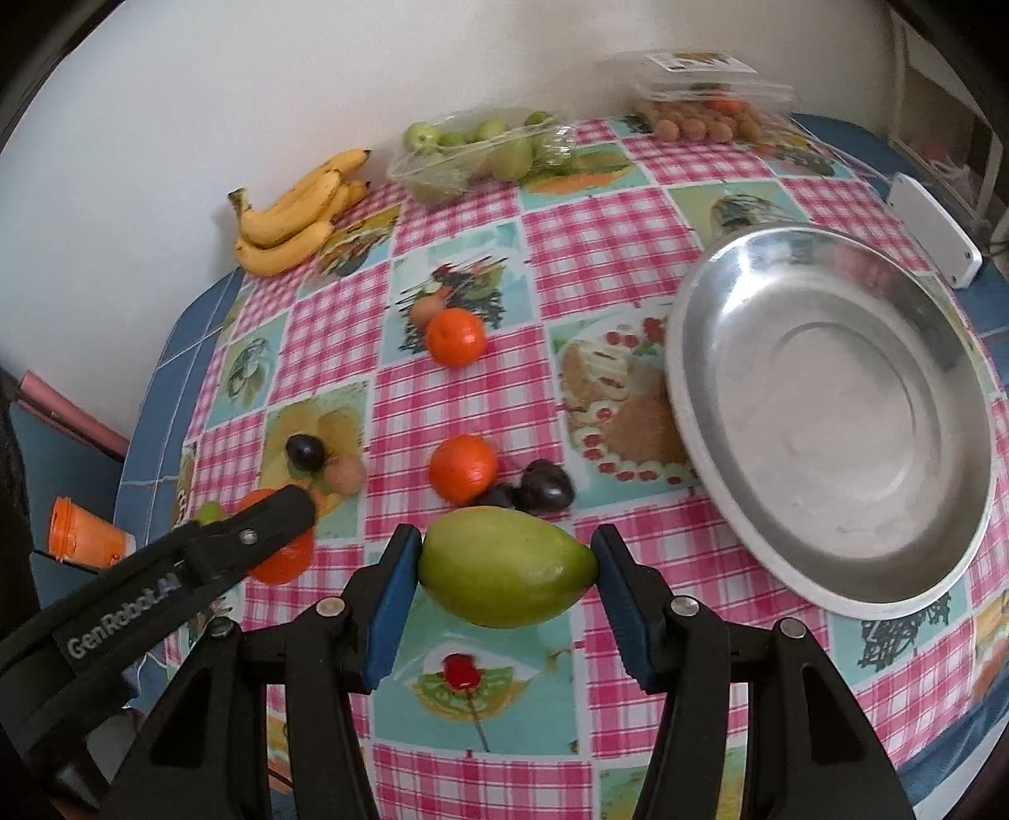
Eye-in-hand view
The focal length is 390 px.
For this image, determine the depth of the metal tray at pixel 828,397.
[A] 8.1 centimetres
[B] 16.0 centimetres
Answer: [B] 16.0 centimetres
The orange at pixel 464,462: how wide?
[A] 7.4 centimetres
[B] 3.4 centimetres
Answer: [B] 3.4 centimetres
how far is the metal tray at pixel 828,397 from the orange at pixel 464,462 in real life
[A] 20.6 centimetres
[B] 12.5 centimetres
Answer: [A] 20.6 centimetres
